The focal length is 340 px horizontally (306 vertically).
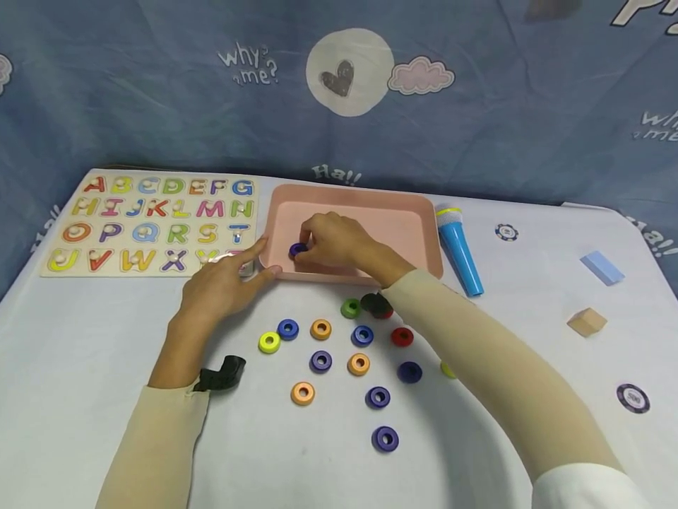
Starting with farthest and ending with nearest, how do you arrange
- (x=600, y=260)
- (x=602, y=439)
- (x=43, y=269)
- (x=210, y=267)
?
(x=600, y=260) → (x=43, y=269) → (x=210, y=267) → (x=602, y=439)

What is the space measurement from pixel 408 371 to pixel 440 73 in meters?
0.458

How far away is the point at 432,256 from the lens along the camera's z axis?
541 millimetres

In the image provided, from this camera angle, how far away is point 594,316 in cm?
49.8

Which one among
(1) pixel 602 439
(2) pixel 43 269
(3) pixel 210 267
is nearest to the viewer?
(1) pixel 602 439

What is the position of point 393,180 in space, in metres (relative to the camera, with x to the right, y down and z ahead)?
(0.104, -0.159, 0.663)

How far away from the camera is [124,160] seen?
611mm

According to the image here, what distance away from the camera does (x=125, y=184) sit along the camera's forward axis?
567 mm

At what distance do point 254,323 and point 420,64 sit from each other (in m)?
0.464

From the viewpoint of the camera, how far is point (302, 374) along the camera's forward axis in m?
0.440

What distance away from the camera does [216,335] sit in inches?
17.32

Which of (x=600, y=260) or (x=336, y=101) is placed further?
(x=600, y=260)

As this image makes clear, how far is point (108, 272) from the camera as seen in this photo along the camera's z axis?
47.8 centimetres

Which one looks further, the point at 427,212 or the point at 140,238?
the point at 427,212

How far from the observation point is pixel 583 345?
0.504 meters

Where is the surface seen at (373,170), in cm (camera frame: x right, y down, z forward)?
(6.6, -17.6, 64.8)

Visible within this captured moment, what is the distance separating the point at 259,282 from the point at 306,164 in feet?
1.034

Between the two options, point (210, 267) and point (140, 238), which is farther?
point (140, 238)

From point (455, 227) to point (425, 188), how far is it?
5.66 inches

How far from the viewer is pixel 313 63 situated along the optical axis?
47.0 centimetres

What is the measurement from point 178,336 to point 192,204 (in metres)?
0.295

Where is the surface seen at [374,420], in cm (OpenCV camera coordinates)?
(4.3, 22.5, 42.0)

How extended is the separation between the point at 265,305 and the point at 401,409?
0.771 ft
